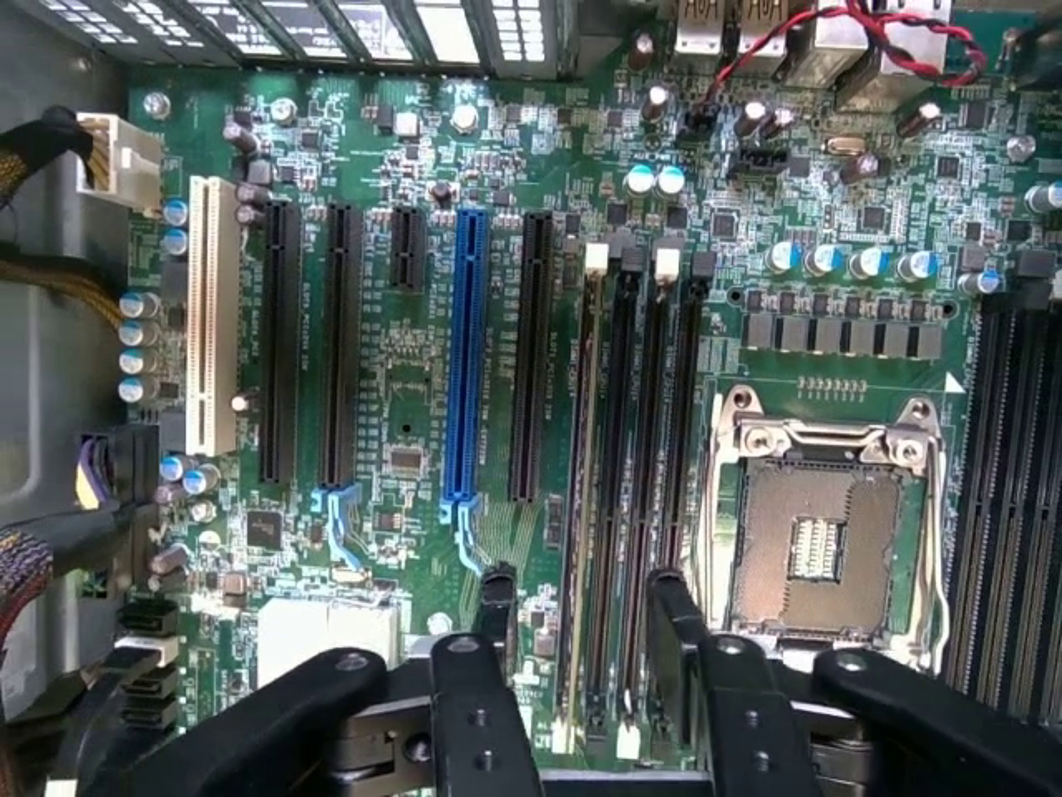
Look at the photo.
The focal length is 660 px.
If the robot visits the ram at (x=583, y=500) first and then the empty CPU socket at (x=823, y=530), which way does it travel between them, left or right?
right

With the camera looking straight north, which compass direction, west or east, leads from the empty CPU socket at (x=823, y=530) toward the ram at (x=583, y=500)?
west

